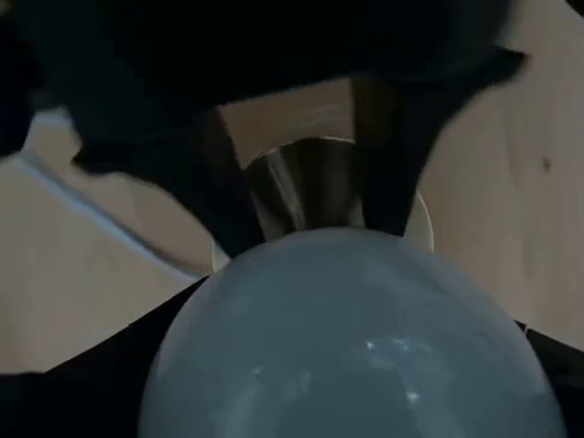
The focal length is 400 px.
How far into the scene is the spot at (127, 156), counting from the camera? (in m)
0.089 meters from the camera.

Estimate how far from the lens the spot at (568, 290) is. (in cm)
It's roughly 18.4 centimeters from the lens.

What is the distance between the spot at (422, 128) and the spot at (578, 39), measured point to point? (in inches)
4.7 inches

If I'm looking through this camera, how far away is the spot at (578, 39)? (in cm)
Approximately 16.5 centimeters.

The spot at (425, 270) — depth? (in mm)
61 millimeters.

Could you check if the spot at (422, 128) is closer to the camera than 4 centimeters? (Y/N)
N

